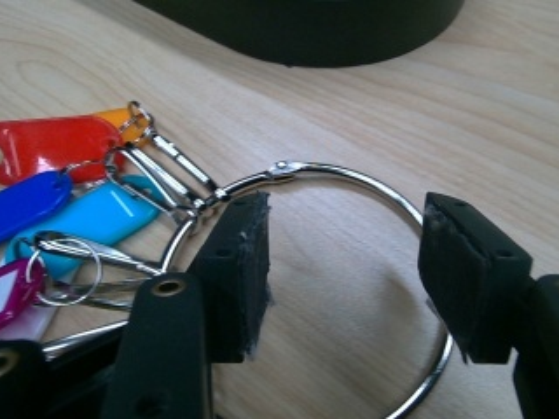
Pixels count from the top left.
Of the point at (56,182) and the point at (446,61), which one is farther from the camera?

the point at (446,61)

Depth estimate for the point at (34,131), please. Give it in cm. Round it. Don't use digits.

thirteen centimetres

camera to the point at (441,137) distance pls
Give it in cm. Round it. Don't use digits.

fourteen centimetres

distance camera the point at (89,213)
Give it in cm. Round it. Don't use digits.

twelve centimetres

